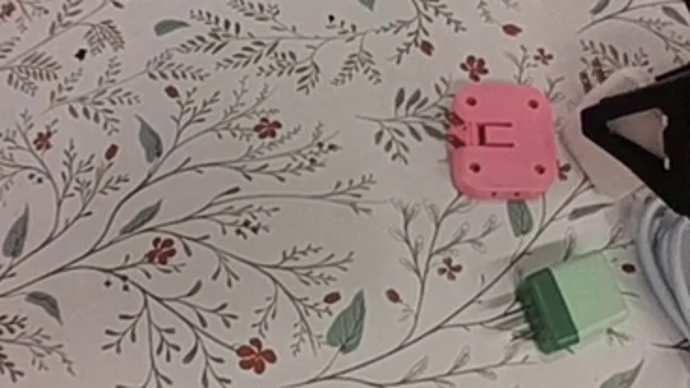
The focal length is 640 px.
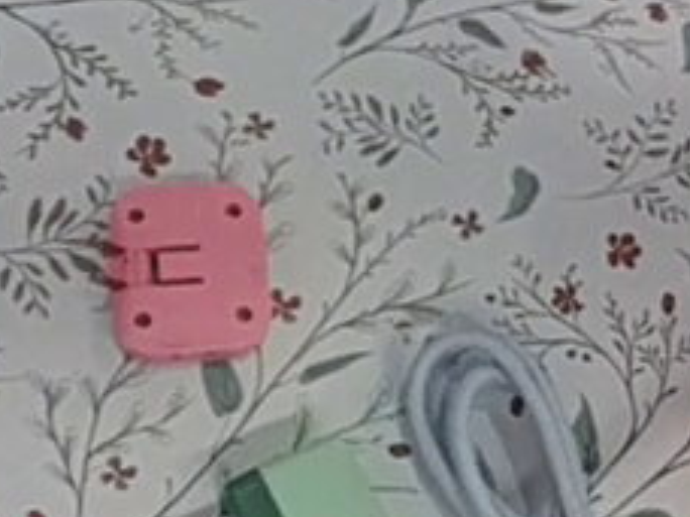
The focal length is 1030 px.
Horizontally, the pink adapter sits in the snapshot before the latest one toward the right.
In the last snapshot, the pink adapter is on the left.
